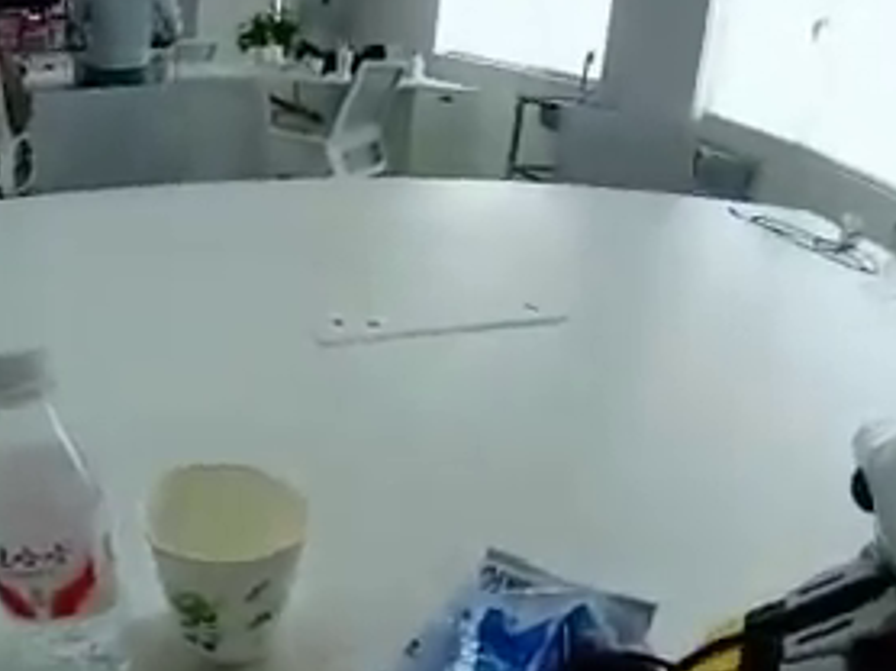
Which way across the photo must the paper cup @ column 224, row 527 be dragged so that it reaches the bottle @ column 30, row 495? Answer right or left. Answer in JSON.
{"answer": "left"}
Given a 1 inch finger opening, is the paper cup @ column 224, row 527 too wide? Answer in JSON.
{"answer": true}
